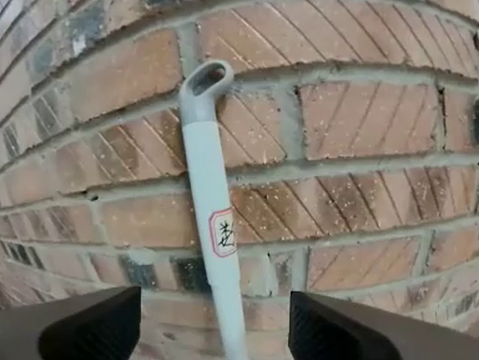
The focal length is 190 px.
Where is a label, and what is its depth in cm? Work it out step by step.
Location: (220, 223)
Edges: (220, 210), (225, 256)
Span in the image = √((225 - 220)² + (256 - 210)²) = 46 px
Actual span ≈ 2.9 cm
Distance = focal length × actual span / span in the image = 190 × 2.9 / 46 = 12.0 cm
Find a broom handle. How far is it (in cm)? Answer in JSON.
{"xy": [212, 79], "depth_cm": 10.5}
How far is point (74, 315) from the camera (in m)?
0.046
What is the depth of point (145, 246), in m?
0.171
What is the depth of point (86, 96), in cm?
13.1
